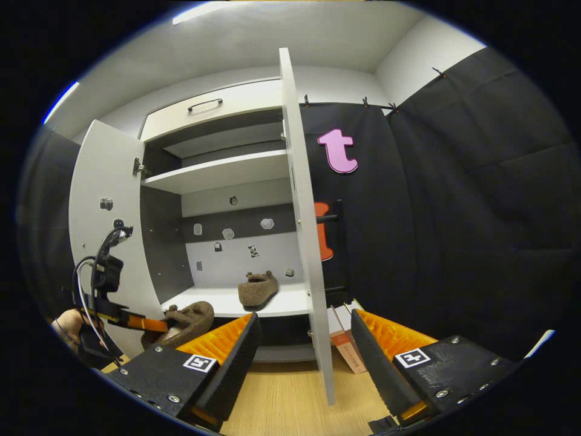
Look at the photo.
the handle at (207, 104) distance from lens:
476mm.
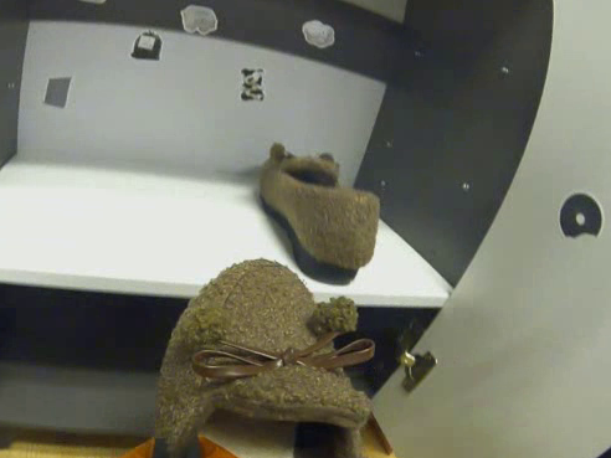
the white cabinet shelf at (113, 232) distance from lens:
337mm.
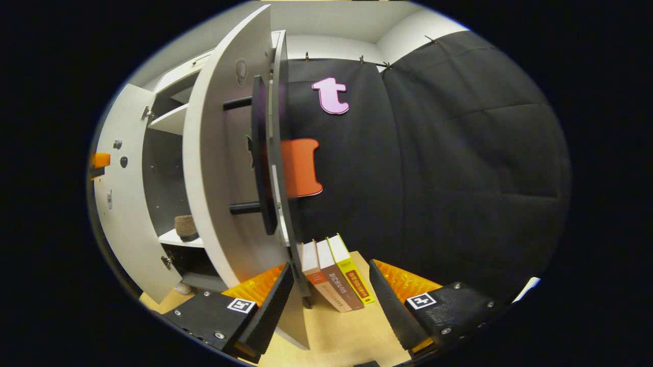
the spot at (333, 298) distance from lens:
361mm.
